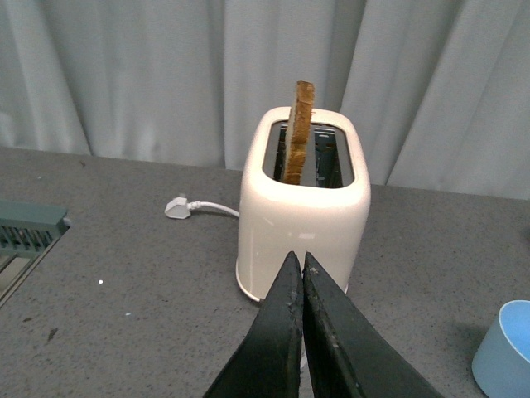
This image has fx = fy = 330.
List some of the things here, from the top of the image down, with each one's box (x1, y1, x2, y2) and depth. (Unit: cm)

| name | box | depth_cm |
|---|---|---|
| white curtain | [0, 0, 530, 199] | 49.1 |
| bread slice | [281, 81, 315, 185] | 27.8 |
| white toaster | [236, 107, 370, 301] | 29.6 |
| white power plug | [165, 194, 239, 220] | 50.1 |
| gray-green dish rack | [0, 200, 68, 306] | 48.5 |
| light blue cup | [472, 300, 530, 398] | 29.0 |

